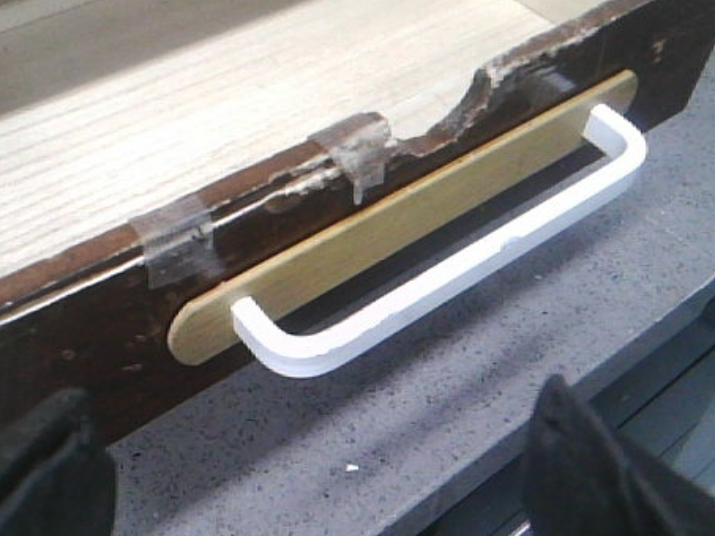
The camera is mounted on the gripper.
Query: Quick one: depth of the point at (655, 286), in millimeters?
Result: around 422 millimeters
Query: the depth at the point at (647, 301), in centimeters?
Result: around 41.5 centimeters
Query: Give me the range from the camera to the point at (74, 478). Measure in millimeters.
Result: around 97 millimeters
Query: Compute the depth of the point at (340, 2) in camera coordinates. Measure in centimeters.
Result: around 38.6 centimeters
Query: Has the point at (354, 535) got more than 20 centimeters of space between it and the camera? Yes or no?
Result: yes
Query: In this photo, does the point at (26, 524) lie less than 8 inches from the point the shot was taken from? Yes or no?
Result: yes
